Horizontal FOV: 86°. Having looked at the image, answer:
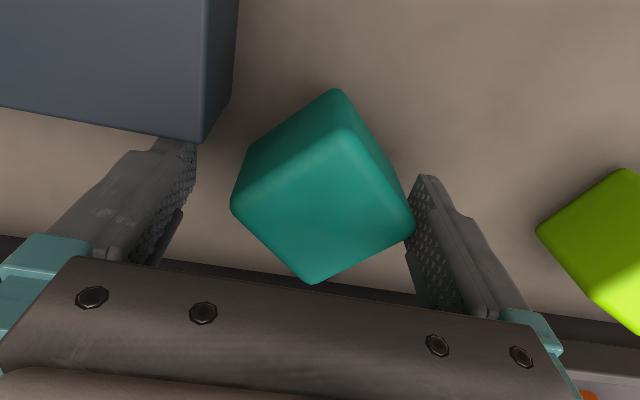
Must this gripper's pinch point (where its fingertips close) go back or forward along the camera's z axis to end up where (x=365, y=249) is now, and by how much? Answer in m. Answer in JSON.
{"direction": "back", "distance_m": 0.018}

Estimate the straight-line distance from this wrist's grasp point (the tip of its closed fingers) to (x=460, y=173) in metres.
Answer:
0.084

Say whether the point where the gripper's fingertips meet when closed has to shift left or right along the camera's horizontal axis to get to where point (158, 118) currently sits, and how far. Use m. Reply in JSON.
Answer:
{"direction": "left", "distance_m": 0.045}

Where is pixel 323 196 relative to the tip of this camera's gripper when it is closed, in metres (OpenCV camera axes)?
(0.007, 0.009, -0.033)

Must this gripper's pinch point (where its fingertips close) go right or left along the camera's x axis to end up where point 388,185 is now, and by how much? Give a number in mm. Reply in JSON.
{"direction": "right", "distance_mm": 30}

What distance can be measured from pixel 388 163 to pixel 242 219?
0.070 metres

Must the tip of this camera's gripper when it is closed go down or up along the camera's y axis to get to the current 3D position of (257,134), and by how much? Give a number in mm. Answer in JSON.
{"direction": "up", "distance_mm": 22}

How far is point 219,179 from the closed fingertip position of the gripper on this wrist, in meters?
0.053

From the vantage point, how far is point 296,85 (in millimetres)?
153

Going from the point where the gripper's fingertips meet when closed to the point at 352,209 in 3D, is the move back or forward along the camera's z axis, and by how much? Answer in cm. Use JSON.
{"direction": "back", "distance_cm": 2.9}

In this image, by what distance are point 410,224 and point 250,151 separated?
0.249 feet

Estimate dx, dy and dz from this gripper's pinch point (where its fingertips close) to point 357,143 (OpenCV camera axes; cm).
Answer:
(1.8, -0.8, -4.1)

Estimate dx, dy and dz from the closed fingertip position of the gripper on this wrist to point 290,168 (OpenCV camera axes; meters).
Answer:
(-0.004, -0.001, -0.037)

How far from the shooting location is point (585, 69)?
15.2 centimetres

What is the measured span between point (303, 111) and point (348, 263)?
67mm

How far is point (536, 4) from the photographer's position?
137 mm

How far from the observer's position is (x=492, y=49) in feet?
0.479

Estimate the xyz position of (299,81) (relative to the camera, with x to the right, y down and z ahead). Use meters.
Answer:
(-0.009, -0.052, 0.152)

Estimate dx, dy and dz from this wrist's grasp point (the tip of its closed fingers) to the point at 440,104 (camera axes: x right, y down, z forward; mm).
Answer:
(62, -34, 6)

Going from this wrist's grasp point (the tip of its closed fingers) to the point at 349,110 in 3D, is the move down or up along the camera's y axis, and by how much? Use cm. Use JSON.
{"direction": "up", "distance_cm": 2.4}
